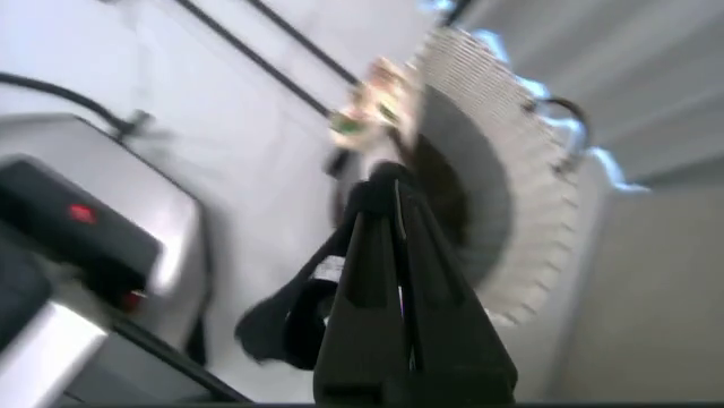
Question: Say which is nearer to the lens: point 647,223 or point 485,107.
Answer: Point 485,107.

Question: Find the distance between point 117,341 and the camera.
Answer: 34.1 cm.

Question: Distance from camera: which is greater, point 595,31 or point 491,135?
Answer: Point 595,31.

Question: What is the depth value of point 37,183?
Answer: 56.3 cm.

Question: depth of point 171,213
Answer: 61.9 cm.

